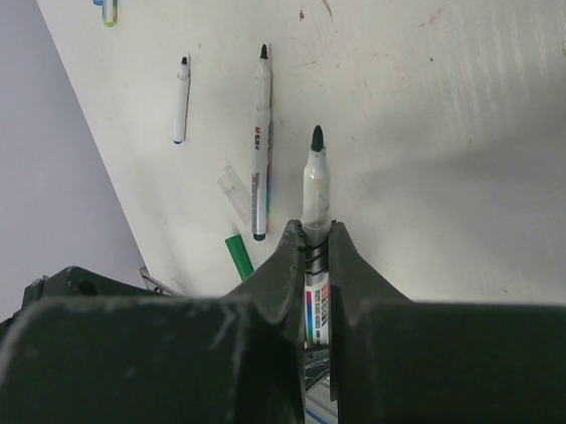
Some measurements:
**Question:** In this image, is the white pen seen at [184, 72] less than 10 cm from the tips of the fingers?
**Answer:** No

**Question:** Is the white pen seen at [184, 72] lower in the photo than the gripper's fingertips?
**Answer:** No

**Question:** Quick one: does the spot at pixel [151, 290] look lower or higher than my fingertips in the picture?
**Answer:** Lower

